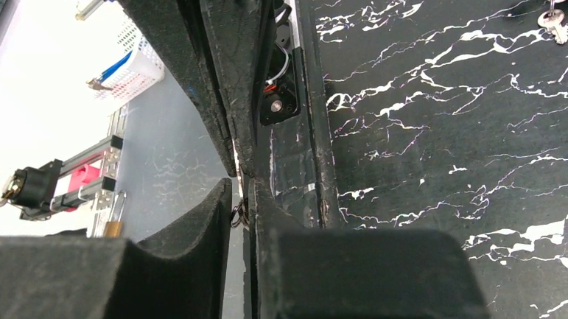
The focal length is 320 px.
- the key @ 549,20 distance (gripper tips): 37.4 cm
